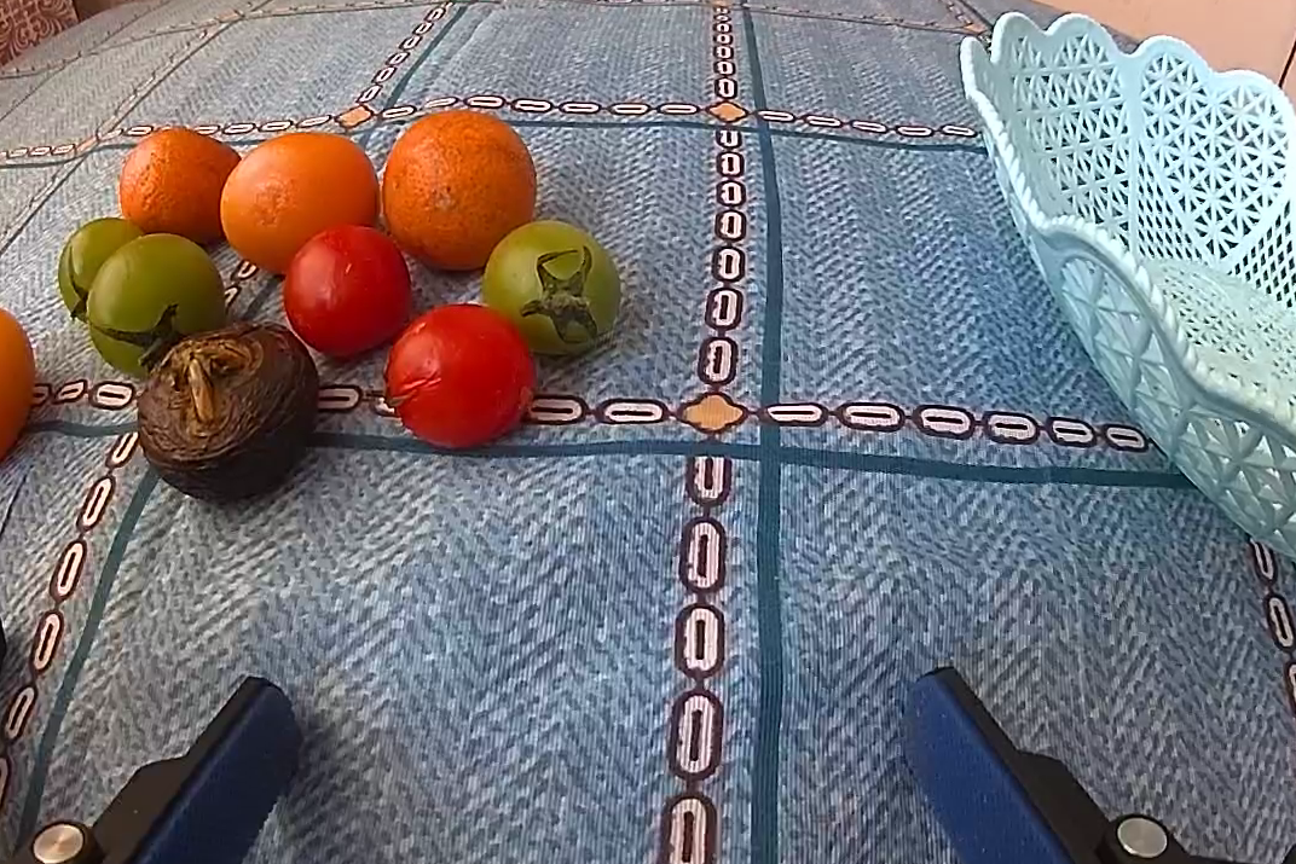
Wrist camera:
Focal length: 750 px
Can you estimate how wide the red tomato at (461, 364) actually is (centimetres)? About 2.7 cm across.
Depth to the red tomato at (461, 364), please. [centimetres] Approximately 13.2 cm.
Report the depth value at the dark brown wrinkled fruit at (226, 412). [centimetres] The dark brown wrinkled fruit at (226, 412) sits about 12.8 cm away.
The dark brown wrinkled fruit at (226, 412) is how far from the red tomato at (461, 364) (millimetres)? That's roughly 46 mm.
